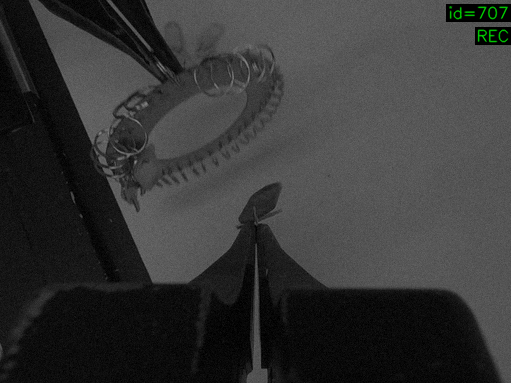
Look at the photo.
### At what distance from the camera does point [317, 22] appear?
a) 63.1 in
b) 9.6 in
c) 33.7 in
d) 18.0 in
d

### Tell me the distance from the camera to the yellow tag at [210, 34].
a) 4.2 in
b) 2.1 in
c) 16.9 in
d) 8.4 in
c

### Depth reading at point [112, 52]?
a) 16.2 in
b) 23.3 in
a

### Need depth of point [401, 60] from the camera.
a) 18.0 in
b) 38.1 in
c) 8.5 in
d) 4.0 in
a

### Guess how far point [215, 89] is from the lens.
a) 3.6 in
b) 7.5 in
b

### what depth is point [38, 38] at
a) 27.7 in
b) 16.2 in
b

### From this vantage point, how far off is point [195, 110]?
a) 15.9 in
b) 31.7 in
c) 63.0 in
a

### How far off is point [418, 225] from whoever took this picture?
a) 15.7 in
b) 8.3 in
a

